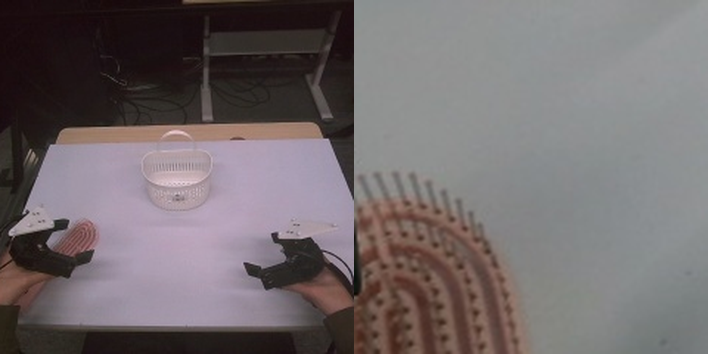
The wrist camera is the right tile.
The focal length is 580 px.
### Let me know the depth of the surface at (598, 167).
0.216 meters, roughly.

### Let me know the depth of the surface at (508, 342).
0.178 meters, roughly.

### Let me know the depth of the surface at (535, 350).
0.181 meters, roughly.

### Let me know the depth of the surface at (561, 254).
0.197 meters, roughly.

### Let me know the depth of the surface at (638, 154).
0.218 meters, roughly.

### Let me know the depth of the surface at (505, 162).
0.219 meters, roughly.

